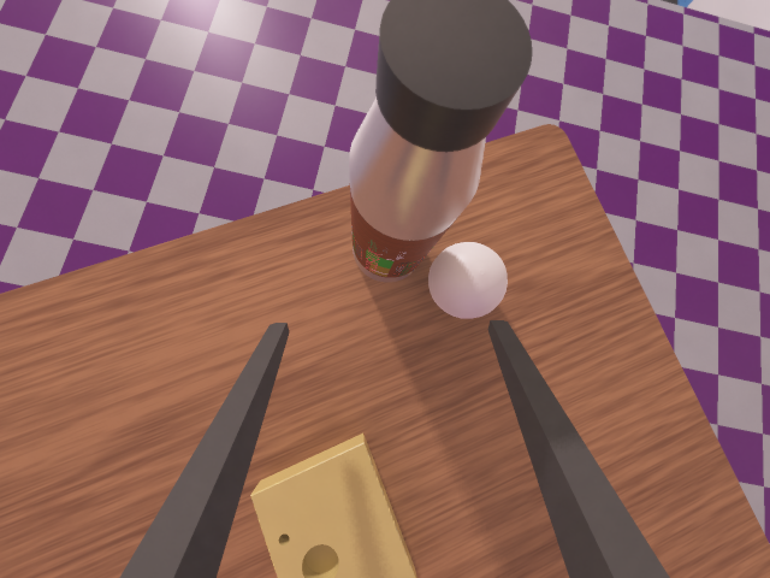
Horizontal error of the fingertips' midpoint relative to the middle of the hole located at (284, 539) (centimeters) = 11.1
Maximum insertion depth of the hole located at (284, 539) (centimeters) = 0.5
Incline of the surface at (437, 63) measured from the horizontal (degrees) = 0
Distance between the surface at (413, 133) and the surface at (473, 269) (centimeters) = 9.7
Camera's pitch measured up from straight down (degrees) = 11
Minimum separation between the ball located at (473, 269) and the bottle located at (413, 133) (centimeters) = 0.6
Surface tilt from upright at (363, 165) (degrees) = 18
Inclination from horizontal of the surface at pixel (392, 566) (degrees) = 0
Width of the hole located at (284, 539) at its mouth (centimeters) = 0.5
